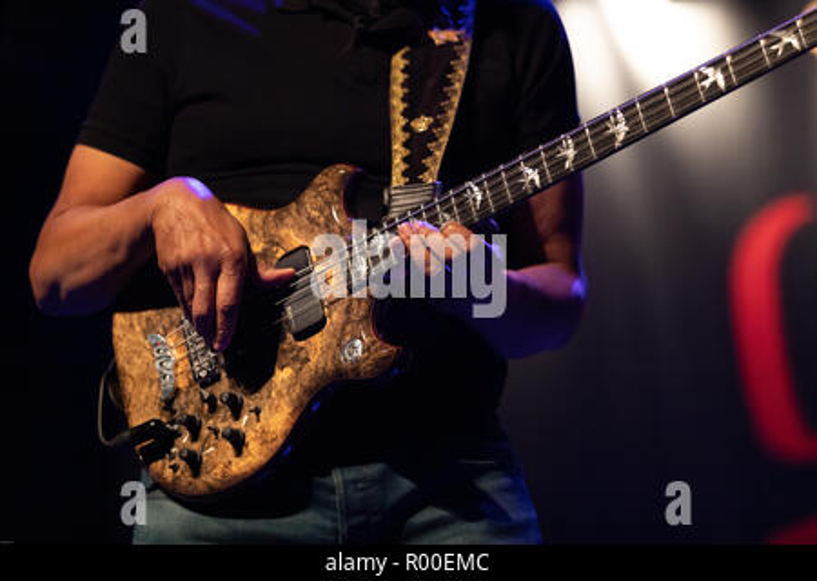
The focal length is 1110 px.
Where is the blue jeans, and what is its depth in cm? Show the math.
Location: (362, 505)
Edges: (137, 527), (529, 494)
Size in pixels = √((529 − 137)² + (527 − 494)²) = 393 px
True size ≈ 42.7 cm
Distance from the camera = focal length × true size ÷ size in pixels = 1110 × 42.7 ÷ 393 = 120.6 cm
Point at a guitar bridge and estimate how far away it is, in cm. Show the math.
Location: (200, 356)
Edges: (184, 318), (211, 384)
Size in pixels = √((211 − 184)² + (384 − 318)²) = 71 px
True size ≈ 8.2 cm
Distance from the camera = focal length × true size ÷ size in pixels = 1110 × 8.2 ÷ 71 = 128.2 cm
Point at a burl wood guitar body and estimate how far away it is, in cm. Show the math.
Location: (251, 358)
Edges: (160, 482), (353, 169)
Size in pixels = √((353 − 160)² + (482 − 169)²) = 368 px
True size ≈ 41.2 cm
Distance from the camera = focal length × true size ÷ size in pixels = 1110 × 41.2 ÷ 368 = 124.3 cm
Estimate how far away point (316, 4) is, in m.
1.385
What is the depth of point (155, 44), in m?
1.361
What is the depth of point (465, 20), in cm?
137.7
